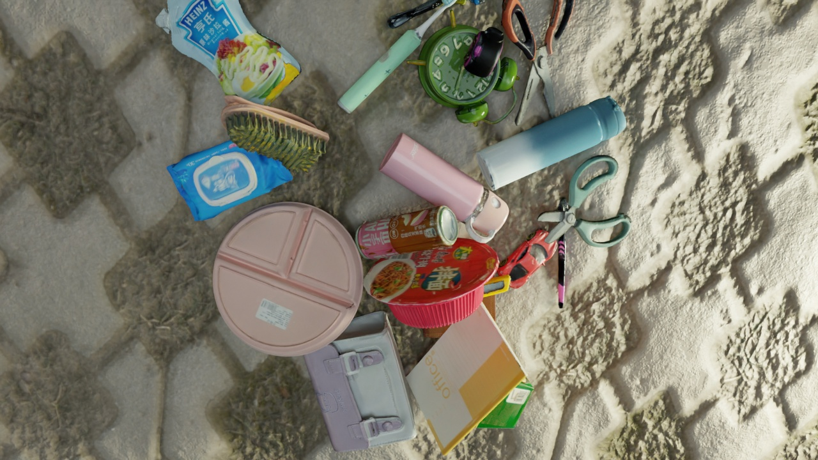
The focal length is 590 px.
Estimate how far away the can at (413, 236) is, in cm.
84.8
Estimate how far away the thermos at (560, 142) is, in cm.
86.6
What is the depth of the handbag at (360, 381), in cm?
92.5
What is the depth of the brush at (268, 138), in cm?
79.9
